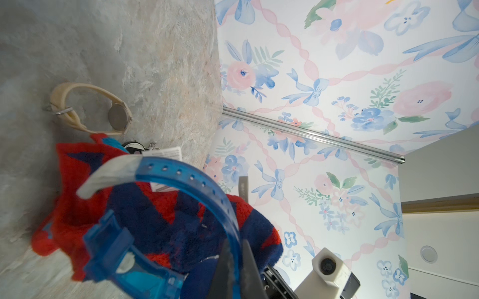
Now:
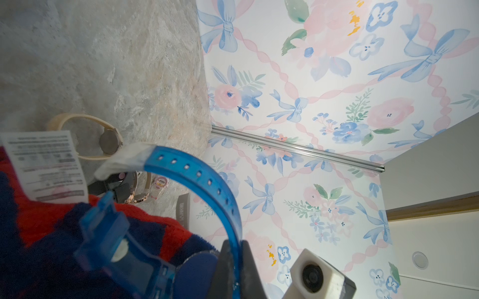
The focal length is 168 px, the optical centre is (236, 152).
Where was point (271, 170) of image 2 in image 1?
[282, 155]
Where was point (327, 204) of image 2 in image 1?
[338, 193]
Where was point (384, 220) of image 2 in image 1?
[398, 213]
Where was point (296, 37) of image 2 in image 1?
[323, 7]
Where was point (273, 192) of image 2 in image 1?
[282, 178]
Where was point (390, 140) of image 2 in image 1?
[416, 130]
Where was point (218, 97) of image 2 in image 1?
[231, 75]
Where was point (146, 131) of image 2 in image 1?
[156, 108]
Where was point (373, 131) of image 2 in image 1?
[399, 119]
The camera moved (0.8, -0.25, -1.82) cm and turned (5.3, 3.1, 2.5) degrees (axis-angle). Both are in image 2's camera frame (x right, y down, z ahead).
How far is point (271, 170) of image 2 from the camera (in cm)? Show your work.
Same point in image 1: (282, 155)
Lens distortion: small
With the camera's turn undone = (282, 155) rotated by (-5.3, -3.1, -2.5) degrees = (273, 169)
Parallax in x = 273 - 271 = 2 px, too small to triangulate
Depth ≈ 86.2 cm
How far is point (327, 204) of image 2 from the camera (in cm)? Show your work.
Same point in image 1: (338, 193)
Lens distortion: small
With the camera's turn undone = (338, 193) rotated by (-5.3, -3.1, -2.5) degrees = (330, 204)
Parallax in x = 330 - 327 = 3 px, too small to triangulate
Depth ≈ 80.8 cm
